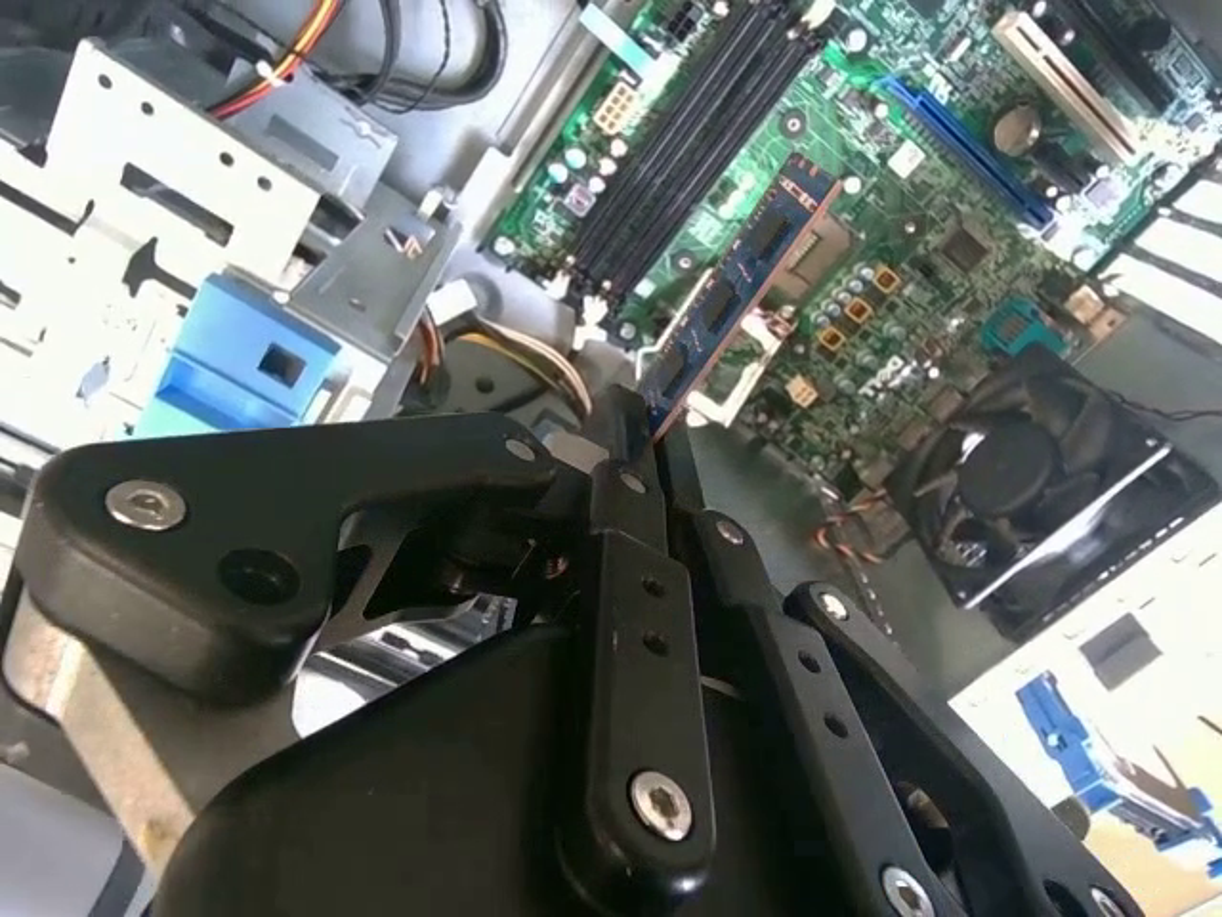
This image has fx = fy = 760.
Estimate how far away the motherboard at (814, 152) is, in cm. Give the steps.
Real size ~ 26.4 cm
Opposite edges: (599, 37), (1123, 318)
Size in the image = sqrt((1123 - 599)**2 + (318 - 37)**2) = 595 px
Depth = focal length * real size / size in the image = 760 * 26.4 / 595 = 33.7 cm
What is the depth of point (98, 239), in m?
0.20
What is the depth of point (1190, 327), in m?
0.31
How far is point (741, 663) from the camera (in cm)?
9.2
